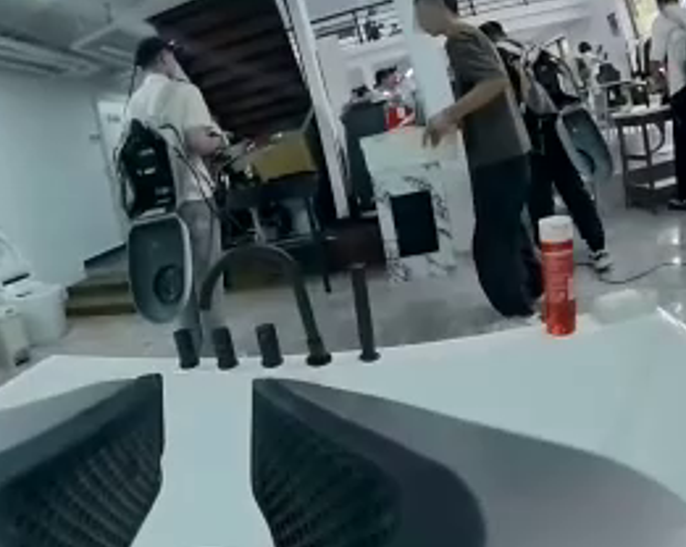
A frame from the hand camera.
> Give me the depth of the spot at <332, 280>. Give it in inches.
131.0in
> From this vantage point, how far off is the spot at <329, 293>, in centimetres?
307.9cm
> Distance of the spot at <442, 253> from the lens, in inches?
119.5in
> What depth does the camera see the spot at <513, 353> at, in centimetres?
85.2cm
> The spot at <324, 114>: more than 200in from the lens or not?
No
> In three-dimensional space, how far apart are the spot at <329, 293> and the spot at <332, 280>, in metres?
0.264m
